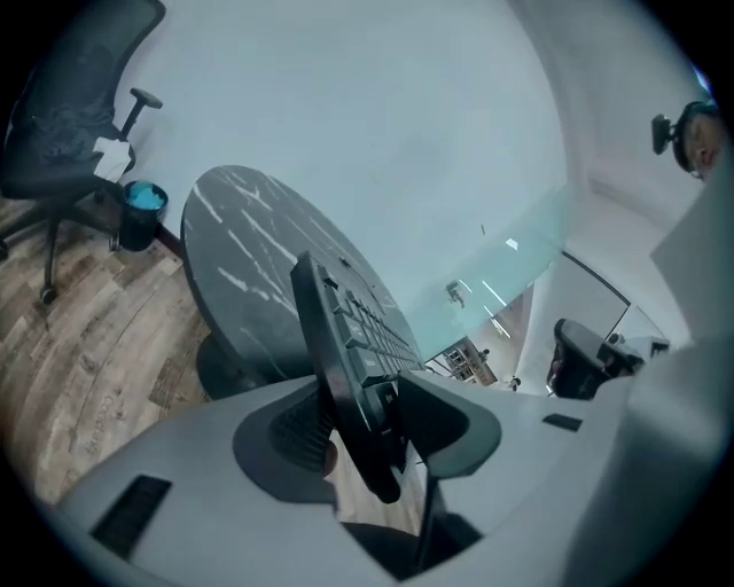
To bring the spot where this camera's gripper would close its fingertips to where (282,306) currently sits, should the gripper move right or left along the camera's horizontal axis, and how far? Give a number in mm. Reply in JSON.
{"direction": "left", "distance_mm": 114}

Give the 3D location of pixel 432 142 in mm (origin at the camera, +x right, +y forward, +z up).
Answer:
(312, 641, 705)

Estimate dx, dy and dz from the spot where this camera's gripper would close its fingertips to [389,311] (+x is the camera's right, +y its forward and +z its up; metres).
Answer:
(0.075, 0.525, -0.020)

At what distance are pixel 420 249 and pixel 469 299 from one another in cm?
76.8

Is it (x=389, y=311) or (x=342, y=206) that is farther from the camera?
(x=342, y=206)

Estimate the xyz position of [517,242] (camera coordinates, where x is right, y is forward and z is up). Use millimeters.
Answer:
(1208, 1103, 394)

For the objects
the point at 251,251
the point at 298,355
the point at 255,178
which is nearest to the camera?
the point at 298,355

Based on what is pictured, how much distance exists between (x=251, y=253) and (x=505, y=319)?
5677mm

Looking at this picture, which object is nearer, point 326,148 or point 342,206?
point 326,148

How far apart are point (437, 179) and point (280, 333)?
0.963 metres

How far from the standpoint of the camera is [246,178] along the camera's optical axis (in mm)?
316

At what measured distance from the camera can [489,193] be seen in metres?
0.833

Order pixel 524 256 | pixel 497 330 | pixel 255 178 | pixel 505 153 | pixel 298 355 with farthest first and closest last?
pixel 497 330
pixel 524 256
pixel 505 153
pixel 255 178
pixel 298 355

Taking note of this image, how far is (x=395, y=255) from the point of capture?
987 millimetres

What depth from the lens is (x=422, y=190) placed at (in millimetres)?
785

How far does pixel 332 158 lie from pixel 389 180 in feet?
0.915

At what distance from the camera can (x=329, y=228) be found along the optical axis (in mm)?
682

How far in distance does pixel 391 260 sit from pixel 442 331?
101.5 centimetres

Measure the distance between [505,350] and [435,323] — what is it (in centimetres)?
490.8

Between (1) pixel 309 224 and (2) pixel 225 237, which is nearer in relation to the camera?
(2) pixel 225 237

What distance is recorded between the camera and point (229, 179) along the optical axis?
0.839 feet

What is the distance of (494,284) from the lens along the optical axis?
52.75 inches

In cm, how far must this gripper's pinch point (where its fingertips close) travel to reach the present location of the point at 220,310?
14.7

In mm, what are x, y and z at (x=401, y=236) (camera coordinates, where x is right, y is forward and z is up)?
(194, 924, 304)

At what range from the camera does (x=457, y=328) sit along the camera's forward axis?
5.327 ft

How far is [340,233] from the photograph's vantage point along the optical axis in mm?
796

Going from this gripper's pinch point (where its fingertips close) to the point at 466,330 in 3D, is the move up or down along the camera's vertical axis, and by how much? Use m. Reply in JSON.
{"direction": "down", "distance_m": 0.372}
